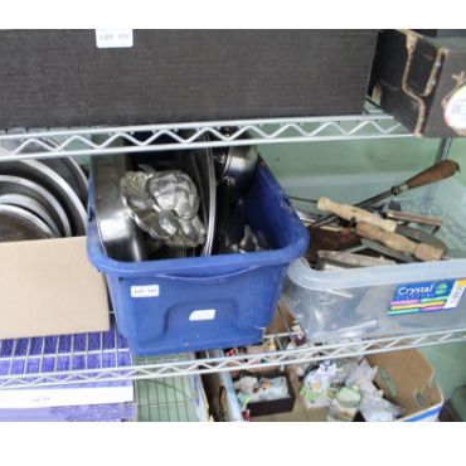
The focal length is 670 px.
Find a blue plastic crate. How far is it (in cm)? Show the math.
Location: (205, 282)
Opposite edges: (120, 325), (306, 234)
Span in pixels = √((306 - 120)² + (325 - 234)²) = 207 px
Real span ≈ 32.1 cm
Depth = focal length · real span / span in pixels = 670 · 32.1 / 207 = 103.9 cm
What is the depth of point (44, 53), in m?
0.866
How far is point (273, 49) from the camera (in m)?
0.892
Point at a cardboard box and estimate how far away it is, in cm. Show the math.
Location: (389, 379)
Opposite edges: (208, 392), (437, 384)
Span in pixels = √((437 - 208)² + (392 - 384)²) = 229 px
Real span ≈ 47.1 cm
Depth = focal length · real span / span in pixels = 670 · 47.1 / 229 = 137.8 cm
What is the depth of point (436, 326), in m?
1.172
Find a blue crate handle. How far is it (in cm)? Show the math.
Location: (207, 277)
Opposite edges: (156, 276), (256, 267)
Span in pixels = √((256 - 156)² + (276 - 267)²) = 100 px
Real span ≈ 14.7 cm
Depth = focal length · real span / span in pixels = 670 · 14.7 / 100 = 98.5 cm
